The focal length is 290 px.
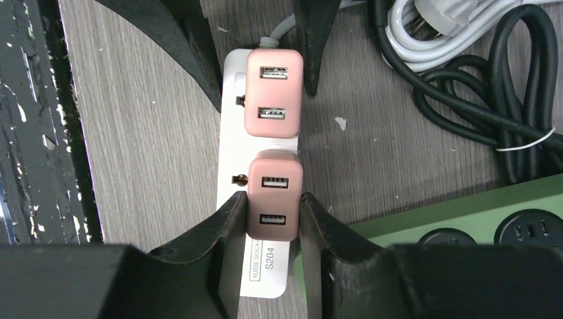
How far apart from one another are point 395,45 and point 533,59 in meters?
0.082

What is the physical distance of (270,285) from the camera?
0.173 m

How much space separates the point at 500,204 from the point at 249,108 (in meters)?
0.152

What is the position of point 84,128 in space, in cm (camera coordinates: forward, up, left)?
(21.3, 2.6, 14.4)

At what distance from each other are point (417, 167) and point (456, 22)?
0.094 m

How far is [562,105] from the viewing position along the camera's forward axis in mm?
197

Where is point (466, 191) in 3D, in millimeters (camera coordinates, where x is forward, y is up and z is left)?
(206, -20, -136)

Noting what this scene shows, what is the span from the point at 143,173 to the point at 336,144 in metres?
0.145

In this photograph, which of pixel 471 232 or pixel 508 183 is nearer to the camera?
pixel 471 232

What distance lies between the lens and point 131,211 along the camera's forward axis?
21.9cm

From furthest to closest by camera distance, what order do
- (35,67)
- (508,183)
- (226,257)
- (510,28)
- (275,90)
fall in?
(35,67) → (508,183) → (510,28) → (275,90) → (226,257)

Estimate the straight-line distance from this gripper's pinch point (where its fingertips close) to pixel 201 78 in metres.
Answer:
0.075

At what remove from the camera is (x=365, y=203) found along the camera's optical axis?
21.0cm

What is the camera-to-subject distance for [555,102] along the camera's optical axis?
0.646 feet

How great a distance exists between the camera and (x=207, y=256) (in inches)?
2.68

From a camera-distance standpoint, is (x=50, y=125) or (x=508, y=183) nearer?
(x=508, y=183)

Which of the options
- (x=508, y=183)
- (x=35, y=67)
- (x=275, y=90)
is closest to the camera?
(x=275, y=90)

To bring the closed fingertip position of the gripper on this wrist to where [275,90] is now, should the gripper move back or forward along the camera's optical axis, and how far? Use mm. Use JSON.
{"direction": "back", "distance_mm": 20}

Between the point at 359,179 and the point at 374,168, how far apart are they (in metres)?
0.013

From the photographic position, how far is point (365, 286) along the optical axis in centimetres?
3.9

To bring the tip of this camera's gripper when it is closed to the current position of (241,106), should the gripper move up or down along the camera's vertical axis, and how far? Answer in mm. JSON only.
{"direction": "up", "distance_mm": 52}

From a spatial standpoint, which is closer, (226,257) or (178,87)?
(226,257)

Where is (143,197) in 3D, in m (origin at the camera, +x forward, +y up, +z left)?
(0.217, -0.026, 0.102)

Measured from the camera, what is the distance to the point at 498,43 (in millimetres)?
162

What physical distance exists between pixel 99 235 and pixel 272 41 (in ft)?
0.641

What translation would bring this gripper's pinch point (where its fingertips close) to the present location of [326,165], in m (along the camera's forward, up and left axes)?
(0.059, 0.016, -0.038)

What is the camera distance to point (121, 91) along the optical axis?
0.209 m
